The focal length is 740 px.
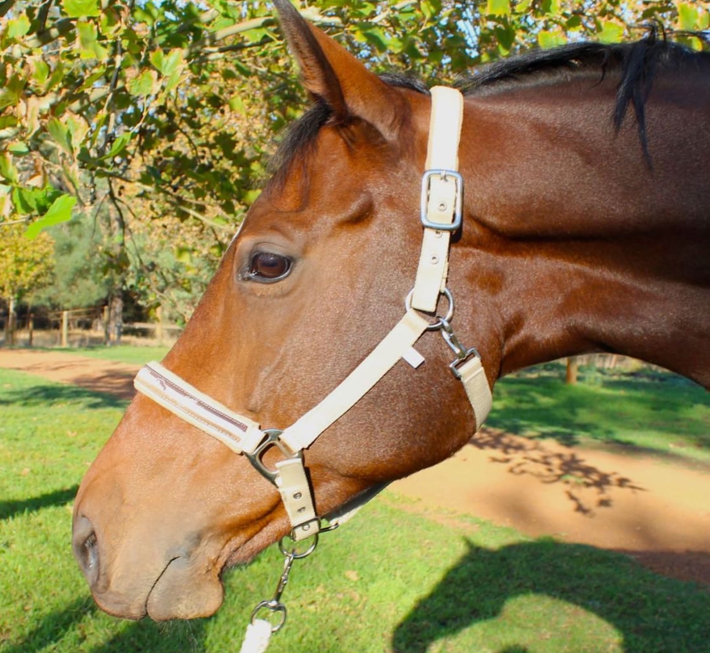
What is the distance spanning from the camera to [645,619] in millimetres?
5081

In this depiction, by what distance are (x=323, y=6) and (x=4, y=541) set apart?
14.6 feet

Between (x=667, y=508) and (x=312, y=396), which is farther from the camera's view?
(x=667, y=508)

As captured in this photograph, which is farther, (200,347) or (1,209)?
(1,209)

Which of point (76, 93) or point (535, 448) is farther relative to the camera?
point (535, 448)

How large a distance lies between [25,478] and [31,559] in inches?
110

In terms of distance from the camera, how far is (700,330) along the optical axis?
1.69 meters

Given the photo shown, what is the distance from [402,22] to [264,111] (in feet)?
10.9

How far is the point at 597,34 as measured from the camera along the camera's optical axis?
4484 mm

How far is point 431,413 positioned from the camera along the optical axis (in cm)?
162

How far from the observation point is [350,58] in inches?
63.0

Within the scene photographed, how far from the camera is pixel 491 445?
11759 mm

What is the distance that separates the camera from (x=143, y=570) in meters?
1.57

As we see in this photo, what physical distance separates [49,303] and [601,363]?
2455 centimetres

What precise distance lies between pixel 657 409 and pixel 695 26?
15.2 metres

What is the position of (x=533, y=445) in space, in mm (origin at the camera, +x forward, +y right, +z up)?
(11789, 2830, -1893)

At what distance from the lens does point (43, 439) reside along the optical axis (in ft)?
32.9

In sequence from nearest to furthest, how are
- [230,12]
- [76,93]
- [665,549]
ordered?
[76,93] < [230,12] < [665,549]

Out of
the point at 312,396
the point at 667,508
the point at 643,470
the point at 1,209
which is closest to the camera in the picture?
the point at 312,396

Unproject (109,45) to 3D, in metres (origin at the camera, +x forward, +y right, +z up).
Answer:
(4.04, -1.33, 1.51)

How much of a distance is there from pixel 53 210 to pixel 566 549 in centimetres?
571

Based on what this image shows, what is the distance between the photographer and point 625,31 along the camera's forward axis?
4.53 m

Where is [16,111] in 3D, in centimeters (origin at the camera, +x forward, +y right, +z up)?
(336, -154, 97)
